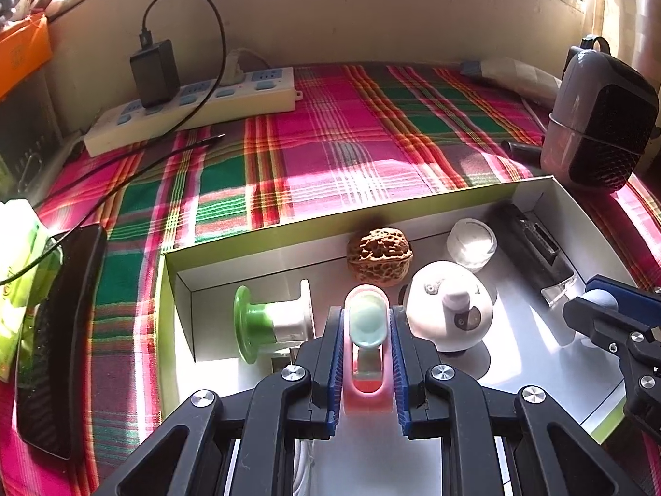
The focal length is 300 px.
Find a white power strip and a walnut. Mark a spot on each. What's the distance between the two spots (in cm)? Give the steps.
White power strip: pixel (265, 91), depth ≈ 24.8 cm
Walnut: pixel (380, 254), depth ≈ 13.6 cm
Gap in the image plane ≈ 18.1 cm
Depth gap = 24.8 - 13.6 = 11.2 cm
Distance = √(gap in the image plane² + depth gap²) = √(18.1² + 11.2²) = 21.3 cm
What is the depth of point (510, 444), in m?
0.060
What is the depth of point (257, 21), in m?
0.292
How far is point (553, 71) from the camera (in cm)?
44.4
